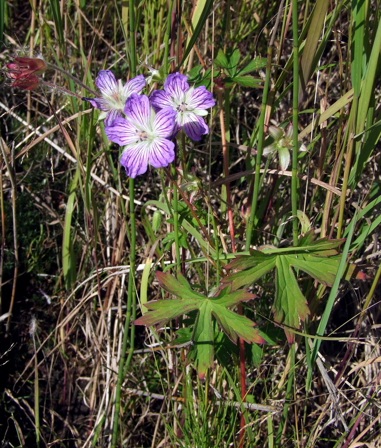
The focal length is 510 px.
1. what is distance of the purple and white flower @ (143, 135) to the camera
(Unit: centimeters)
27.4 centimeters
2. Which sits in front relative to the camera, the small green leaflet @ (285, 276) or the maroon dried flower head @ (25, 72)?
The maroon dried flower head
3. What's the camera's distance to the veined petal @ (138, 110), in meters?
0.274 meters
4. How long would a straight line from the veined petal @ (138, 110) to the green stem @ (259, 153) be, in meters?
0.071 meters
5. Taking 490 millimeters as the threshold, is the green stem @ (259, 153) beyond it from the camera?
No
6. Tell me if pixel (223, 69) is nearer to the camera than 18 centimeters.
No
